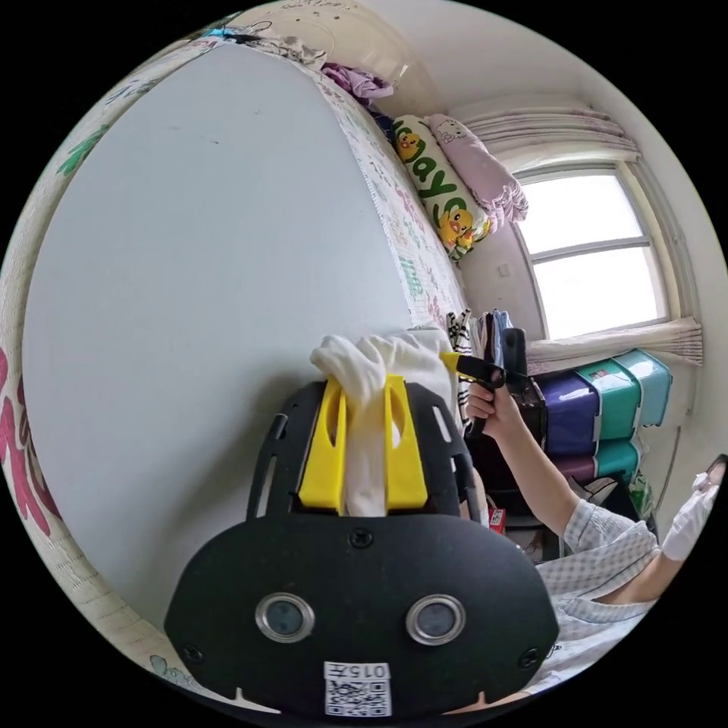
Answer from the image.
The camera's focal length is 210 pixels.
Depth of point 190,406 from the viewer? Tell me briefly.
3.8 inches from the camera.

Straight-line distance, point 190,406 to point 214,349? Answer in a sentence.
I get 1.7 inches.

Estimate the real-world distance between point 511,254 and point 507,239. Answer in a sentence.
It comes to 5.6 inches.

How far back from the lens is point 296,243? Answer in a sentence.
The camera is 8.0 inches from point 296,243.

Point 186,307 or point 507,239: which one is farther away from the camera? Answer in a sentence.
Point 507,239 is the more distant one.

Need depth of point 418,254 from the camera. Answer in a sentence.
It's 24.3 inches away.

